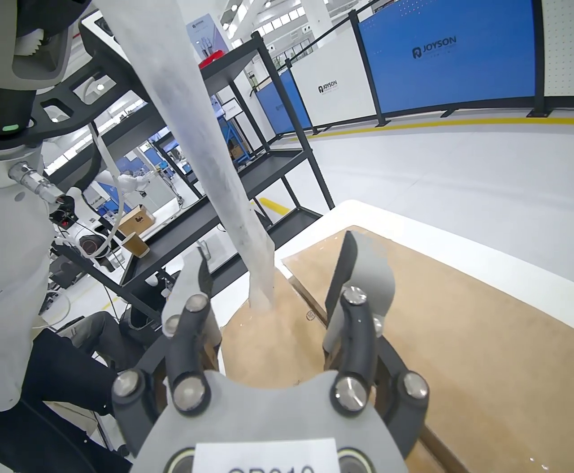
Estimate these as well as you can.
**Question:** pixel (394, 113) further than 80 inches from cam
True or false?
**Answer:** True

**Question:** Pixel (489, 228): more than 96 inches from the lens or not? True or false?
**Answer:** False

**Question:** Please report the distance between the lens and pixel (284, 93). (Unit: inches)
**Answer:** Approximately 27 inches

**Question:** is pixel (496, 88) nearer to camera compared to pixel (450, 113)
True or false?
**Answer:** True

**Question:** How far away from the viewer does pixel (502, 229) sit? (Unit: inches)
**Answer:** Approximately 38 inches

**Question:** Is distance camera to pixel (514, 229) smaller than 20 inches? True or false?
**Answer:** False

